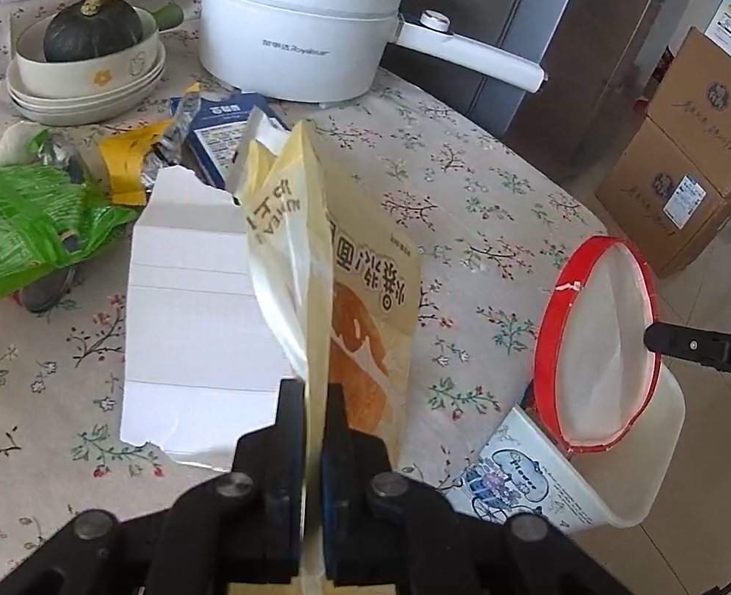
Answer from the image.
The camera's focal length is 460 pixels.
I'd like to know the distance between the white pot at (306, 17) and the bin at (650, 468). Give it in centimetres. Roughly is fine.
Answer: 57 centimetres
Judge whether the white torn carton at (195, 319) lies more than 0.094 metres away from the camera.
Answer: yes
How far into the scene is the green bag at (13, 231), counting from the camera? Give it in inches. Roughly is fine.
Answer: 8 inches
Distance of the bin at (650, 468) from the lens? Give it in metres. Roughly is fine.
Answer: 0.39 metres
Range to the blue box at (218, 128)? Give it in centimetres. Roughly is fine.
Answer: 35 centimetres
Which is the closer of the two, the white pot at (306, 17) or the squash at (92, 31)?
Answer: the squash
